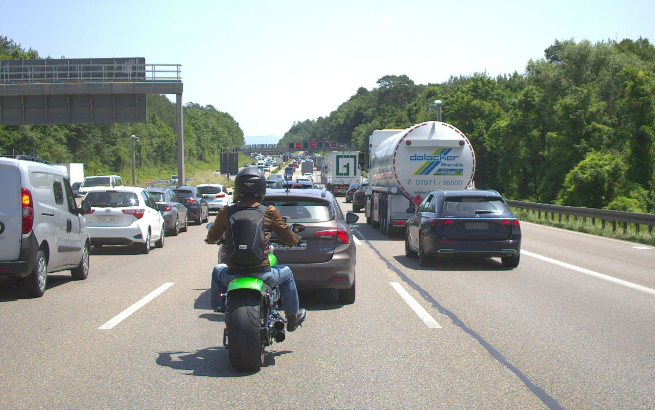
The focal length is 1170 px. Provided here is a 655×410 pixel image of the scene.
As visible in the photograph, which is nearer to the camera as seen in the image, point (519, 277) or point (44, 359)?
point (44, 359)

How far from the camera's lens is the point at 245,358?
896cm

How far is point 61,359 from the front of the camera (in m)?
10.3

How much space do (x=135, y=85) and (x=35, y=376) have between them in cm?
6357

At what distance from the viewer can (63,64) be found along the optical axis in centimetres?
7220

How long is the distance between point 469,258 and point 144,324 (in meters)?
10.3

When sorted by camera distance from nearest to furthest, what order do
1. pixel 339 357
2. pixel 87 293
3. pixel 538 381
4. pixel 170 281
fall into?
pixel 538 381 < pixel 339 357 < pixel 87 293 < pixel 170 281

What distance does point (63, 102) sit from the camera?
72783mm

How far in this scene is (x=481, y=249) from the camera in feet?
69.3

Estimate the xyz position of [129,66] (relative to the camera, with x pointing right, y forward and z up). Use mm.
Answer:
(-12185, 72814, 8317)

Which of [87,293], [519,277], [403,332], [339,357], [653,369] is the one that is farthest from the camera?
[519,277]

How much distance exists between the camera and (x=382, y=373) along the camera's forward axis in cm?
953

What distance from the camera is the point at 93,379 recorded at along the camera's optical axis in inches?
361

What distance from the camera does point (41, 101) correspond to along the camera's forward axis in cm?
7278

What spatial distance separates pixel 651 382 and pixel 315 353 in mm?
3030

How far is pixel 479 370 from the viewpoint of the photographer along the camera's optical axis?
9.77m

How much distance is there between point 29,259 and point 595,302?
7.53 meters

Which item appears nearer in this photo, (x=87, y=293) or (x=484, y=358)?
(x=484, y=358)

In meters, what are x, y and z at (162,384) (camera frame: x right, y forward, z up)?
(-1.25, 8.96, -1.40)

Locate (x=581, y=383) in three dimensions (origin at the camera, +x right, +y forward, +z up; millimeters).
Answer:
(1992, 9081, -1409)

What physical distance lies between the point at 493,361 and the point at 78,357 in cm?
364

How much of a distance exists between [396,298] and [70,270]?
16.8ft

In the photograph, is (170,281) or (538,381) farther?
(170,281)
